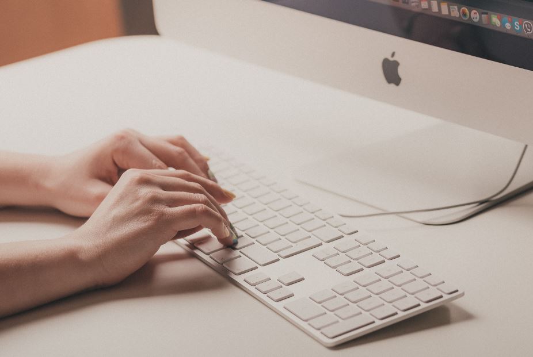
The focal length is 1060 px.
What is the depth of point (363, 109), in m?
1.160
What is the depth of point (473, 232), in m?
0.863
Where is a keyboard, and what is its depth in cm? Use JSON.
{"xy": [311, 260], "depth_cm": 80.0}
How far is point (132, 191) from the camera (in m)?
0.815
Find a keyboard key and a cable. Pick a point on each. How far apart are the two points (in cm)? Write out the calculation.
Keyboard key: pixel (347, 326), depth ≈ 72.6 cm
Cable: pixel (451, 206), depth ≈ 89.4 cm
Offset across the image ≈ 12.7 cm
Depth offset = 89.4 - 72.6 = 16.8 cm
Distance = sqrt(offset across the image^2 + depth offset^2) = sqrt(12.7^2 + 16.8^2) = 21.1 cm
